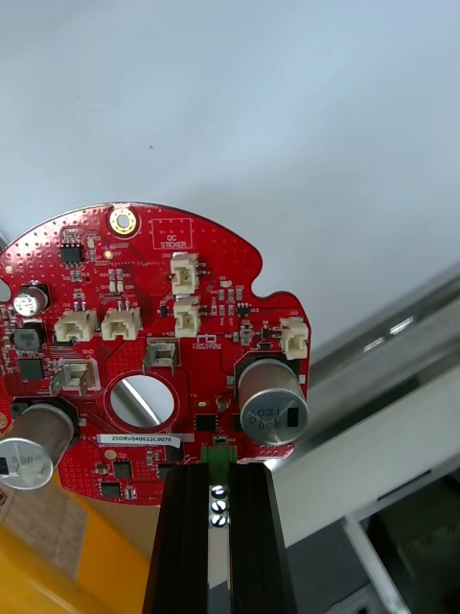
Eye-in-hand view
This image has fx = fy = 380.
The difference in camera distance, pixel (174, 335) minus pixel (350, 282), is -9.0 centimeters.
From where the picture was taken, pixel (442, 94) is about 16.7 centimeters away.
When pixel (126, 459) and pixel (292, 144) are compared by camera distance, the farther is pixel (292, 144).
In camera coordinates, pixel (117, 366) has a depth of 10.6 centimeters.
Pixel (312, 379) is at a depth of 20.5 centimeters.
